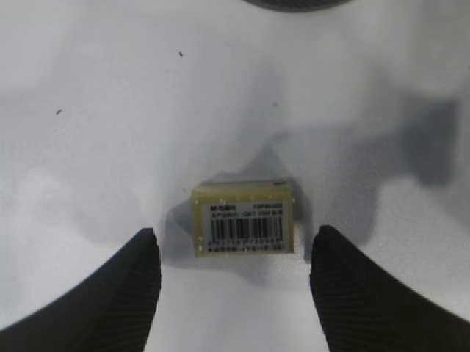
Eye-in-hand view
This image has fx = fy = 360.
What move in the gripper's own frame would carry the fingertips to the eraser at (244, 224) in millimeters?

right 3 millimetres, up 10 millimetres, back 6 millimetres

